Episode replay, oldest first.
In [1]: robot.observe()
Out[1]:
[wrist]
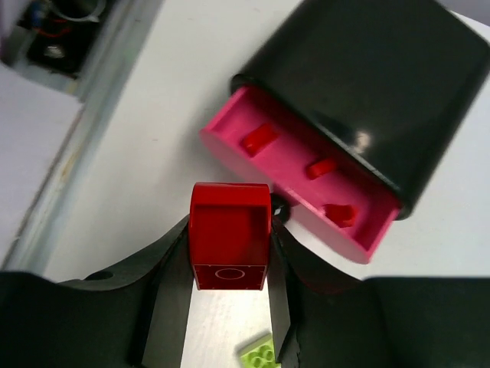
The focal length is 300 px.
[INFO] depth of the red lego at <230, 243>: 11.8 centimeters
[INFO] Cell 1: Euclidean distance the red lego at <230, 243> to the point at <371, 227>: 18.6 centimeters
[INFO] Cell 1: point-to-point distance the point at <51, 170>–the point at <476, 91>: 46.9 centimeters
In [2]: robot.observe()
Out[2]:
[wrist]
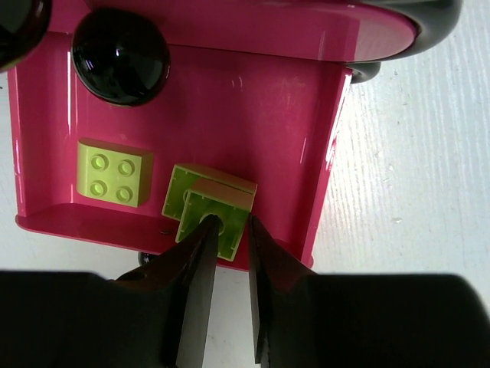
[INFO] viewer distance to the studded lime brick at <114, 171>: 17.4 centimeters
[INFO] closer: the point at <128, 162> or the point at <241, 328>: The point at <128, 162>
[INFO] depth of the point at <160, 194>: 19.2 centimeters
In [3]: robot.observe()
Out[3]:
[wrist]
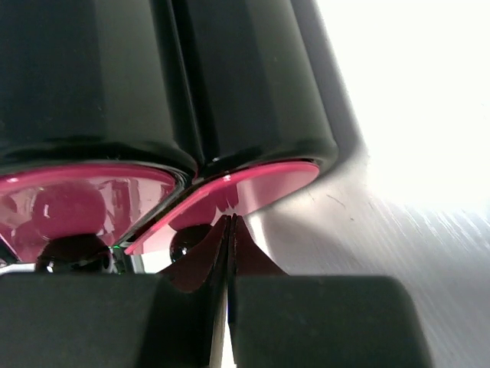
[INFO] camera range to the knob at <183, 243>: 15.7 centimeters
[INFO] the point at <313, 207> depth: 13.6 centimeters
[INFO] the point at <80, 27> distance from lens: 6.6 centimeters
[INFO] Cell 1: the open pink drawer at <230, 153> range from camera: 24.7 centimeters
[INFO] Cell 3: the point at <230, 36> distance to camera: 9.3 centimeters
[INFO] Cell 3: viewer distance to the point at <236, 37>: 9.3 centimeters
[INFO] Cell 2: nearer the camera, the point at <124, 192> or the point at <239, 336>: The point at <124, 192>
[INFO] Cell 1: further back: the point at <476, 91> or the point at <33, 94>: The point at <33, 94>
